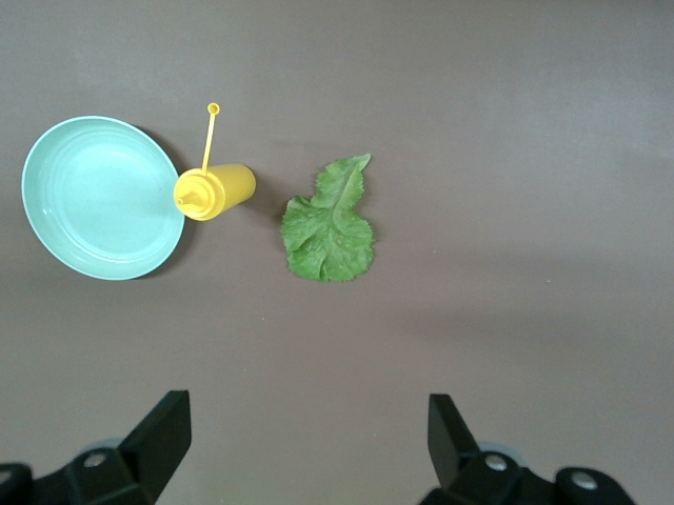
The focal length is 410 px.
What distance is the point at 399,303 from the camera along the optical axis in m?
0.54

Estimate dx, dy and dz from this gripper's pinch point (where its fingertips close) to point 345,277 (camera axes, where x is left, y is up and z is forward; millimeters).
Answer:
(-19, 30, 366)

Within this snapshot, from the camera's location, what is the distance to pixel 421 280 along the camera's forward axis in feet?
1.75

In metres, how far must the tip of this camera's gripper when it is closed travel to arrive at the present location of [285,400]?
0.45

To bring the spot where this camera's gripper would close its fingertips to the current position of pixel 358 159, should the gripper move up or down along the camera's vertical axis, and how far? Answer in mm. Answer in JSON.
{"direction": "up", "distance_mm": 175}

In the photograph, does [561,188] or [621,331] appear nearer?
[561,188]

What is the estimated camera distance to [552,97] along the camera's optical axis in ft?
1.56

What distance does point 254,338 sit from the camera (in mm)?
560

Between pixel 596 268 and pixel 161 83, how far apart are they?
0.59 meters

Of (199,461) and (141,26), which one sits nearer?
(141,26)

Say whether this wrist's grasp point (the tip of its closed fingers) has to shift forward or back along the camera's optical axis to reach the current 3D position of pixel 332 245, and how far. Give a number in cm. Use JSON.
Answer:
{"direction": "forward", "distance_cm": 35.2}

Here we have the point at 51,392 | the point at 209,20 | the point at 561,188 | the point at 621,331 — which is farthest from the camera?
the point at 51,392

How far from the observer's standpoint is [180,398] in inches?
5.54

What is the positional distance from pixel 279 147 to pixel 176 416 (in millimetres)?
404

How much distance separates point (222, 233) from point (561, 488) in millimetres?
482

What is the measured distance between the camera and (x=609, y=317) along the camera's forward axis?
1.781 feet

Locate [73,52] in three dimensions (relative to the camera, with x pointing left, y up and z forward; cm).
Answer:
(31.3, 23.8, 47.4)

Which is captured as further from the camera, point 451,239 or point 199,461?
point 199,461

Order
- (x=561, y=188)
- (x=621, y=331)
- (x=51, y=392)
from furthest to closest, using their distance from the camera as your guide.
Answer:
(x=51, y=392), (x=621, y=331), (x=561, y=188)

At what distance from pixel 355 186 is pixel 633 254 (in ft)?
1.22

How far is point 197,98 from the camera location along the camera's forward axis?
48.4 centimetres

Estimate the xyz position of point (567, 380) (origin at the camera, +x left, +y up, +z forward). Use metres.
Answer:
(-0.319, -0.177, 0.567)

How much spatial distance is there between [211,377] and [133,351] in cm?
11.4

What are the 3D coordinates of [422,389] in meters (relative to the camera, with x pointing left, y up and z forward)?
(-0.117, -0.192, 0.575)

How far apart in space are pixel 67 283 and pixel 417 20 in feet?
1.82

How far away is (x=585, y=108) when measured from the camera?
1.571ft

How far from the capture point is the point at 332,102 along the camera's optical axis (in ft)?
1.58
